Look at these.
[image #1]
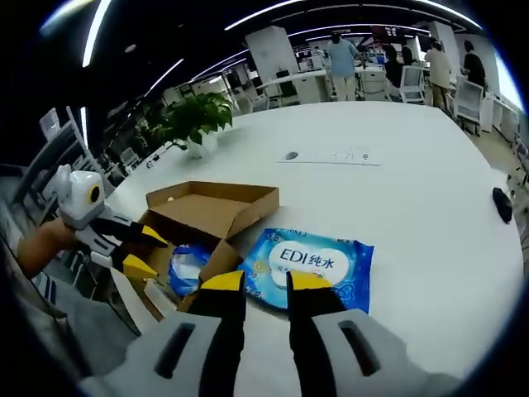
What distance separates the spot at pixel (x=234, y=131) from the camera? 885 mm
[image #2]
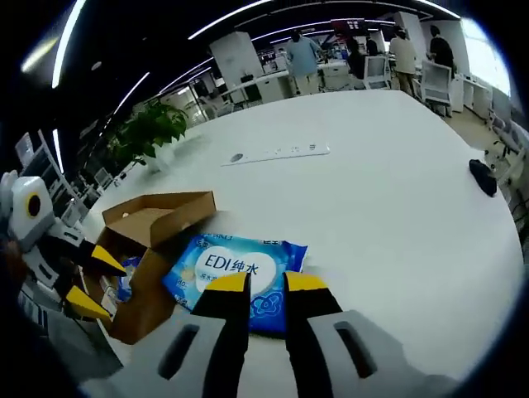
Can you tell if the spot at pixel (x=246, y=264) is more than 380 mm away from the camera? No
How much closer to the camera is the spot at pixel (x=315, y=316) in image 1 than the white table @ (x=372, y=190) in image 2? 191 mm
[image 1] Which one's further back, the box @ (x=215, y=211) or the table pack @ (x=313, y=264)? The box
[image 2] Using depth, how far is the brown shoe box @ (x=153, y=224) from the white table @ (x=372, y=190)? 329 mm
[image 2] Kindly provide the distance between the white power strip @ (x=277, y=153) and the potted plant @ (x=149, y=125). 531 mm
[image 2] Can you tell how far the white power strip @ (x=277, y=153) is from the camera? 428 mm
